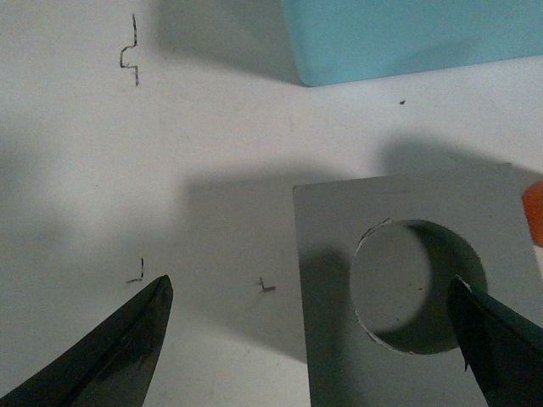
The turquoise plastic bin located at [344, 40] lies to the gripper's right.
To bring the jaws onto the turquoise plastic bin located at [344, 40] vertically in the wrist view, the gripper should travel 56 mm up.
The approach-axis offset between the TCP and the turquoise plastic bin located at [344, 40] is 137 mm.
